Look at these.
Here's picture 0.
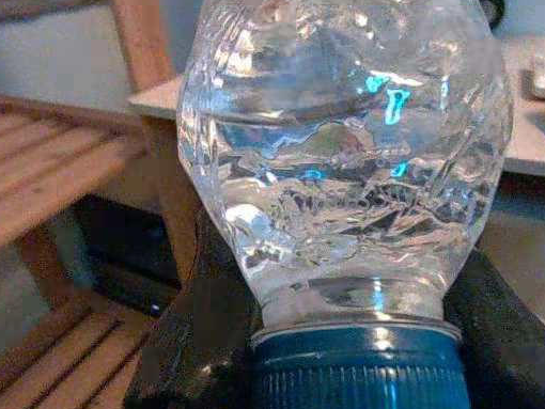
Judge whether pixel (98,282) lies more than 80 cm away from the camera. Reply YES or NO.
YES
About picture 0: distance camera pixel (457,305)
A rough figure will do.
Approximately 7 cm
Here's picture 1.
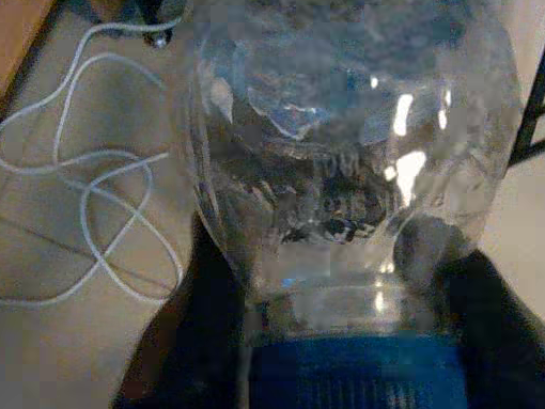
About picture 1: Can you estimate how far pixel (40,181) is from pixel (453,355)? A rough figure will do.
Approximately 71 cm
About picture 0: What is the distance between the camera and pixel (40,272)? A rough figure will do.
Approximately 94 cm
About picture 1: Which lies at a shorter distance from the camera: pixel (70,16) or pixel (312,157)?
Pixel (312,157)
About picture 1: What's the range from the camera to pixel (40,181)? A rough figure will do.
Approximately 66 cm
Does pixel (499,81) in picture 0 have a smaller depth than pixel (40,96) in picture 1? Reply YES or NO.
YES
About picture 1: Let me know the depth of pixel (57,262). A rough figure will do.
Approximately 64 cm
